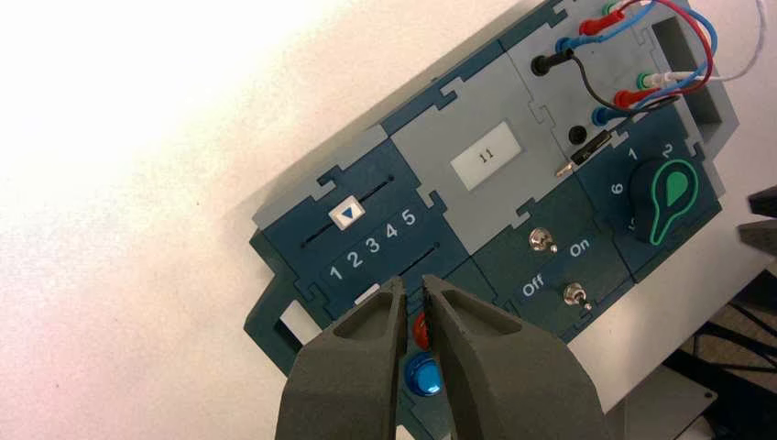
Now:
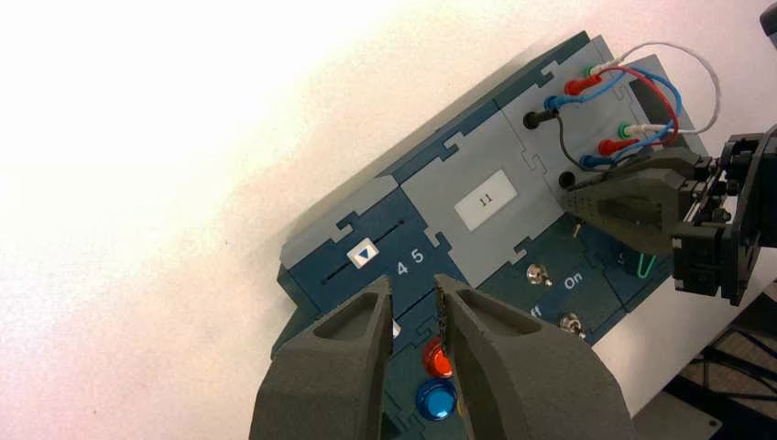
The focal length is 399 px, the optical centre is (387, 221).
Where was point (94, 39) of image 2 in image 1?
out of view
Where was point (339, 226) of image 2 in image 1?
[320, 182]
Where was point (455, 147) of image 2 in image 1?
[454, 94]
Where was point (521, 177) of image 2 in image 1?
[527, 131]
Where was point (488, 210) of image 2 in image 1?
[489, 167]
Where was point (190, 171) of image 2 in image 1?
[154, 123]
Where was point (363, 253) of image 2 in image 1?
[346, 212]
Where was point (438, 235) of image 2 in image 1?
[432, 194]
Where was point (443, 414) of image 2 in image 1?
[435, 390]
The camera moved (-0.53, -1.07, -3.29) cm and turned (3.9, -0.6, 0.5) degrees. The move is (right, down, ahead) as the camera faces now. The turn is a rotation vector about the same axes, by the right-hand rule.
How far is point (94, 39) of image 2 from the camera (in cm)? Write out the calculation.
In image 1: out of view, so can't triangulate
Depth ~ 32.0 cm
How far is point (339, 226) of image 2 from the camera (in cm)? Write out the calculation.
In image 1: (320, 182)
Lens distortion: small
Without the rotation = (320, 182) rotated by (-3.9, 0.6, -0.5) degrees = (324, 210)
Disparity in y = 210 - 226 = -16 px
Pixels from centre = 210 - 221 = -11 px
Depth = (focal length * move down - pixels from centre * move ahead) / disparity = (399 * (-1.07) - (-11) * (-3.29)) / (-16) = (-426.93 - 36.19) / (-16) = -463.12 / (-16) = 28.9 cm
